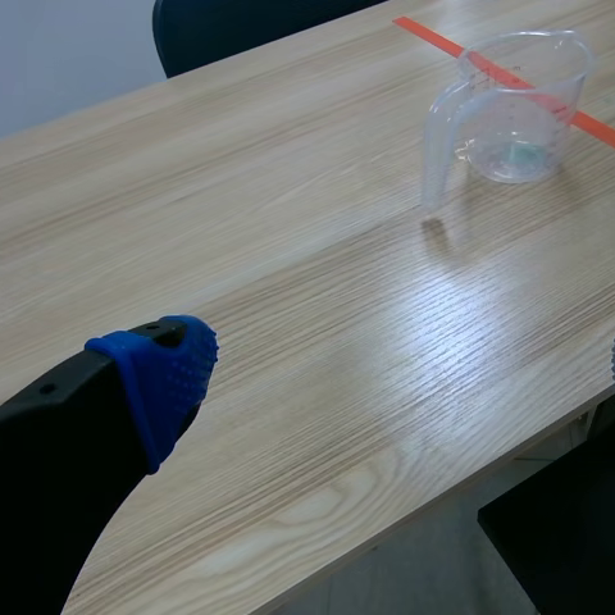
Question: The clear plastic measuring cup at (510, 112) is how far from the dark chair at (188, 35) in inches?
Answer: Somewhere around 18.5 inches.

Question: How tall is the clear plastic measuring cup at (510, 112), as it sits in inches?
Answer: I'd say 3.3 inches.

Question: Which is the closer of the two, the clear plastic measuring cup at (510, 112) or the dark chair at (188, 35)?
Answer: The nearer one is the clear plastic measuring cup.

